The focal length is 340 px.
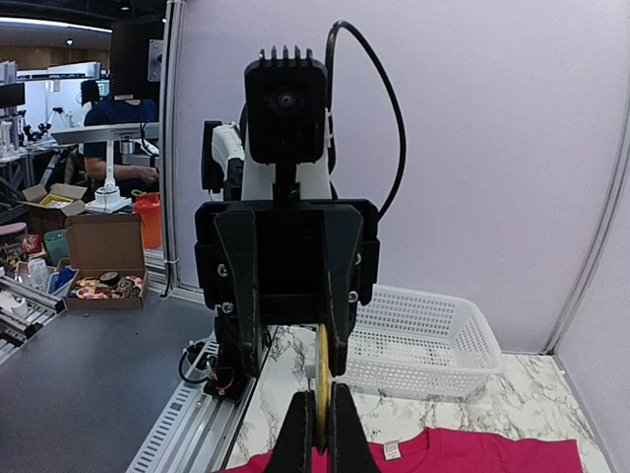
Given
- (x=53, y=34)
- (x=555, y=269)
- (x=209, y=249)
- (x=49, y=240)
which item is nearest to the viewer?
(x=209, y=249)

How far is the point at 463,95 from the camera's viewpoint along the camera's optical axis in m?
0.582

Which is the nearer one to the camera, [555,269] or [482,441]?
[482,441]

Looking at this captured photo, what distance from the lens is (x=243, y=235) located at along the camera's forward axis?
15.2 cm

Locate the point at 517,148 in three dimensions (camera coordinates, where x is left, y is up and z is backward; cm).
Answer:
(-43.6, 17.9, -59.7)

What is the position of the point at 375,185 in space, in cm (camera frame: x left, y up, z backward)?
(-13.9, 9.9, -67.6)

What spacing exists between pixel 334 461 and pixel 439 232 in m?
0.695

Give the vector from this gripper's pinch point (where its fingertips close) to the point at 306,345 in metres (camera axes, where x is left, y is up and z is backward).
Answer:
(0.002, -0.180, -0.594)

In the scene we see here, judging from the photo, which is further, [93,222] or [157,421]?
[93,222]

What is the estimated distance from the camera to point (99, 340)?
1.941ft

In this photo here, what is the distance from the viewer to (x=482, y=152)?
0.616 meters

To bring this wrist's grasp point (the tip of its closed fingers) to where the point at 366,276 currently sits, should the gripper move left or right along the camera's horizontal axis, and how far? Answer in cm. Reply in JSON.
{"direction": "right", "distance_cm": 3.5}

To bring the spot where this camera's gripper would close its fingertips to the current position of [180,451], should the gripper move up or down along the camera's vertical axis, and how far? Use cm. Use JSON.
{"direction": "down", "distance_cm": 27.4}

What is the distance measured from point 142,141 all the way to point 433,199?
2.517 ft

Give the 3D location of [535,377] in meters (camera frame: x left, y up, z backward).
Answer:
(-0.526, -0.329, -0.610)

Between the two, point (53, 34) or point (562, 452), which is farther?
point (53, 34)

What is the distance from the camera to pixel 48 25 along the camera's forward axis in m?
2.876

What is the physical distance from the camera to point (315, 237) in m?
0.178

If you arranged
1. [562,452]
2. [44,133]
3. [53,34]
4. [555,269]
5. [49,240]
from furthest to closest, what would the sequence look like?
[53,34] > [44,133] > [49,240] > [555,269] > [562,452]

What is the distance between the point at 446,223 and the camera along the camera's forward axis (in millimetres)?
684

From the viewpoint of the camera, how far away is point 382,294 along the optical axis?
74.3 cm

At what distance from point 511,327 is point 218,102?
0.885 meters

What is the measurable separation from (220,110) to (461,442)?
2.570 ft

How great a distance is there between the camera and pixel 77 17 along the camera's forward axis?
3163mm

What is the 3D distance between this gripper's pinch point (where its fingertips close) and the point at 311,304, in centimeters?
9.3

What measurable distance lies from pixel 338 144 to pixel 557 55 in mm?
522

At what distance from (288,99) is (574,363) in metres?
0.901
